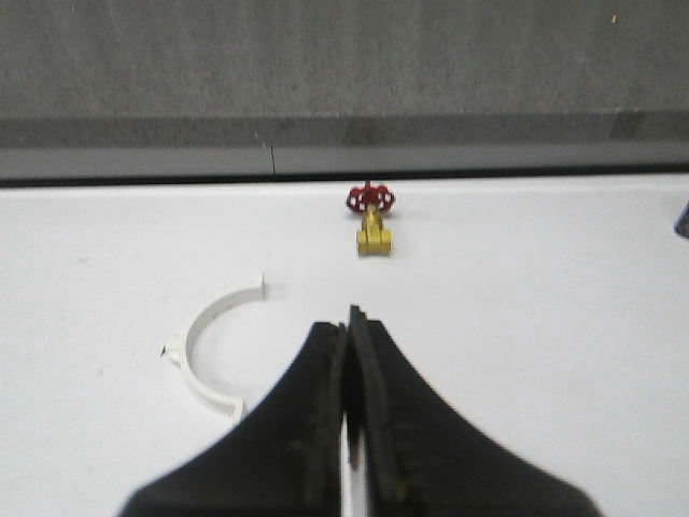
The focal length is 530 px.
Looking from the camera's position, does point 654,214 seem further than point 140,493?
Yes

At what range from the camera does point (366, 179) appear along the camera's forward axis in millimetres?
635

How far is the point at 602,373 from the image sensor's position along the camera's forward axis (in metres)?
0.44

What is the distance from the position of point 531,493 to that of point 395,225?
511 mm

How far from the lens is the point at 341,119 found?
0.56m

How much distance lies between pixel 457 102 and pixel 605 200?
19.9cm

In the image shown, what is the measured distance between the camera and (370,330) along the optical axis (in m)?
0.12

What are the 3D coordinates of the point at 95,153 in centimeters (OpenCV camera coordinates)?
(-27.8, -9.0, 59.0)

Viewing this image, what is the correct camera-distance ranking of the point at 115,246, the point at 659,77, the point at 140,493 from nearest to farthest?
the point at 140,493 < the point at 115,246 < the point at 659,77

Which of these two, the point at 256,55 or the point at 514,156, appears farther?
the point at 514,156

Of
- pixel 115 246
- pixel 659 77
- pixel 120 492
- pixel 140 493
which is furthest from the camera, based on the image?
pixel 659 77

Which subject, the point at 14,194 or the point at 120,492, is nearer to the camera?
the point at 120,492

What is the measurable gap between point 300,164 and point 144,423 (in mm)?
322

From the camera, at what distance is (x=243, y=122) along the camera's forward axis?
0.56m

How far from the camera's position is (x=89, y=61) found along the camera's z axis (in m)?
0.58

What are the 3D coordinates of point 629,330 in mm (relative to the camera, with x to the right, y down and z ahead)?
(249, 84, 467)

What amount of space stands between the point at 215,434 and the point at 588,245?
1.311ft

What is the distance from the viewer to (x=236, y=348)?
1.508 feet

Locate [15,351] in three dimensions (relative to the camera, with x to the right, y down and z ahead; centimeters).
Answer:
(-28.2, 10.0, 45.6)

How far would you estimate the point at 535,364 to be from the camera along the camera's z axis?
445 millimetres

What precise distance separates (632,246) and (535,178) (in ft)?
0.43

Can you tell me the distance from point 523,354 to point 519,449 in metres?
0.08

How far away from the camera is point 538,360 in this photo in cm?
44.7
